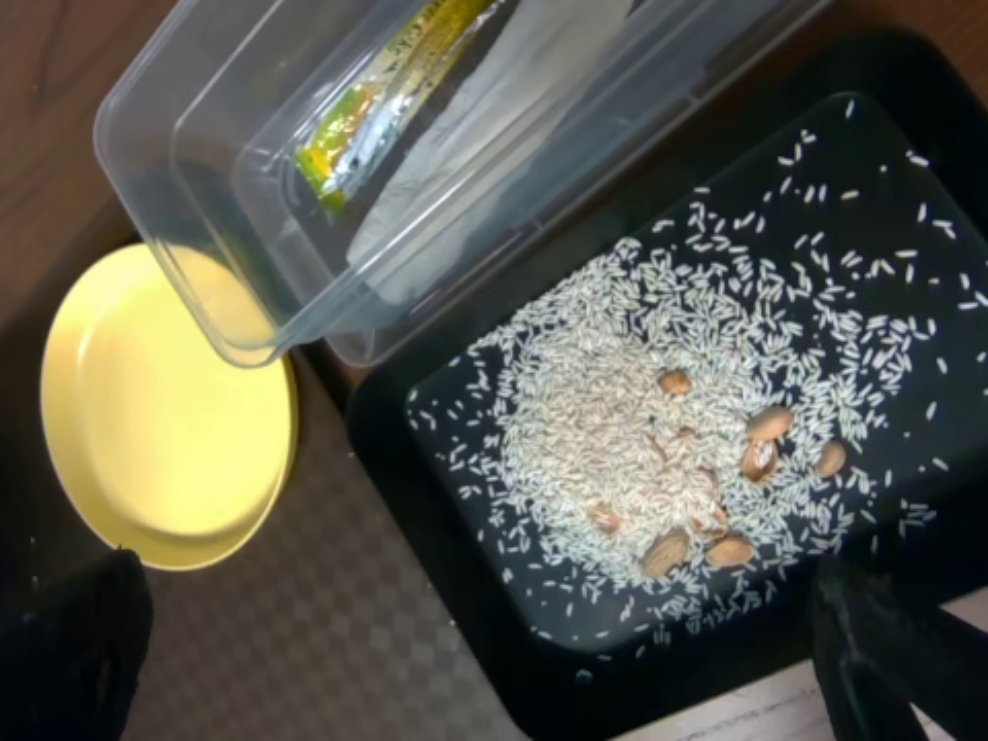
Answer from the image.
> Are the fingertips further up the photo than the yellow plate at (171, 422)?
No.
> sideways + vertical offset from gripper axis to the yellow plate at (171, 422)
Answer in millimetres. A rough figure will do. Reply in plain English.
Go 179 millimetres left and 123 millimetres down.
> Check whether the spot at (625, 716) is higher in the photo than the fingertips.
No.
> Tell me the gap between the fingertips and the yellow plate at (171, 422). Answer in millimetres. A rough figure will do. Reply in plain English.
It measures 349 millimetres.
